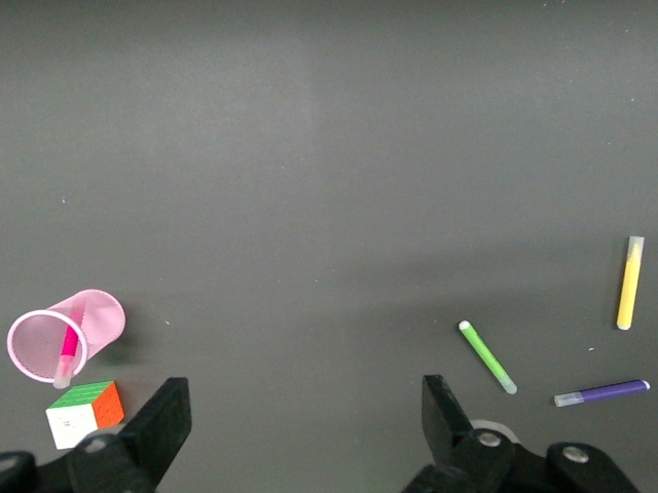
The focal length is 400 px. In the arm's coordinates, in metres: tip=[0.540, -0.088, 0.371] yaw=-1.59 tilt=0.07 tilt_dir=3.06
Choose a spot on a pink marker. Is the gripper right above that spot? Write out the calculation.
Pink marker: at (69, 344)
Going straight down, the gripper lands at: (325, 252)
Offset right in the picture ≈ -0.301 m
Offset up in the picture ≈ -0.089 m
Picture right, in the arm's axes = (cos(yaw), sin(yaw)) = (cos(-1.59), sin(-1.59)) = (-0.019, -1.000)
Picture up, in the arm's axes = (-sin(yaw), cos(yaw)) = (1.000, -0.019)
Move = offset right · picture right + offset up · picture up = -0.301 · (-0.019, -1.000) + (-0.089) · (1.000, -0.019) = (-0.083, 0.303) m
Target = tip + move = (0.540, -0.088) + (-0.083, 0.303) = (0.457, 0.215) m
Distance to move = √((-0.083)² + 0.303²) = 0.314 m
Lined up (within 0.02 m)? 0.314 ≥ 0.02, so no
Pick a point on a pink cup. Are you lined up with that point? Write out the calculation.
Pink cup: at (95, 311)
Going straight down, the gripper lands at: (325, 252)
Offset right in the picture ≈ -0.295 m
Offset up in the picture ≈ -0.064 m
Picture right, in the arm's axes = (cos(yaw), sin(yaw)) = (cos(-1.59), sin(-1.59)) = (-0.019, -1.000)
Picture up, in the arm's axes = (-sin(yaw), cos(yaw)) = (1.000, -0.019)
Move = offset right · picture right + offset up · picture up = -0.295 · (-0.019, -1.000) + (-0.064) · (1.000, -0.019) = (-0.058, 0.296) m
Target = tip + move = (0.540, -0.088) + (-0.058, 0.296) = (0.482, 0.208) m
Distance to move = √((-0.058)² + 0.296²) = 0.302 m
Lined up (within 0.02 m)? 0.302 ≥ 0.02, so no
